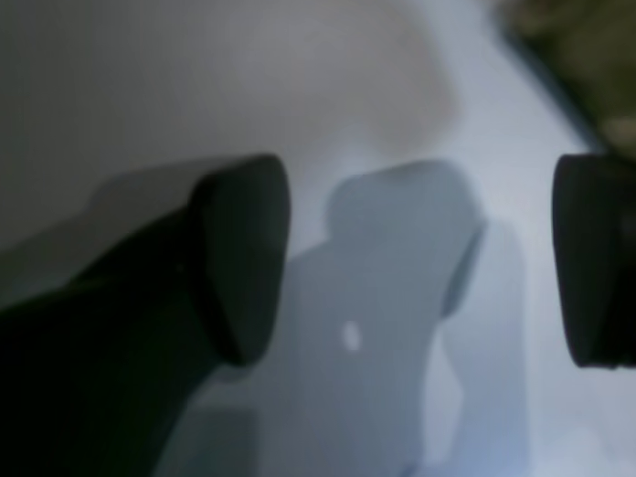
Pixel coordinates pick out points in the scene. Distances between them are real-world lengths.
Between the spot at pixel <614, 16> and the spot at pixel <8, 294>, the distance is 18 centimeters.
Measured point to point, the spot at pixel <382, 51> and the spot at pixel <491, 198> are 5 centimeters apart.
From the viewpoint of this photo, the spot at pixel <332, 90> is 13 centimeters away.
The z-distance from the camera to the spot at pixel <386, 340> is 12 centimeters.
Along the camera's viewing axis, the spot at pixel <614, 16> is 14 centimeters out.
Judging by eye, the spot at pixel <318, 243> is 12 centimeters from the camera.
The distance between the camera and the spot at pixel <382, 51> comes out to 13 centimeters.
